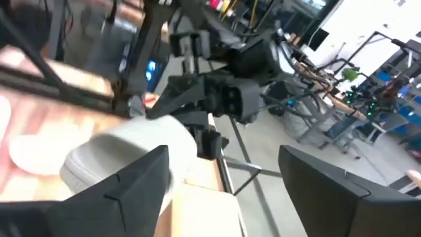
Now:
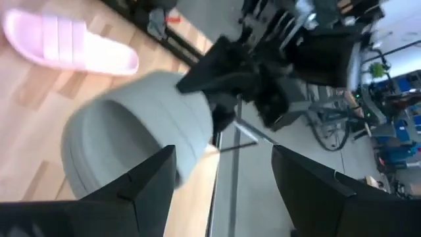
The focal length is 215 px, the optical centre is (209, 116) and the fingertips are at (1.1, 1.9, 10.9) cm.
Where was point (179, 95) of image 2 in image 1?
[151, 121]
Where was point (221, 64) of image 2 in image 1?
[175, 92]
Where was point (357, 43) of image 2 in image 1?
[271, 41]
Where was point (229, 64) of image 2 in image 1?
[182, 91]
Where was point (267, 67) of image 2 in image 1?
[212, 78]
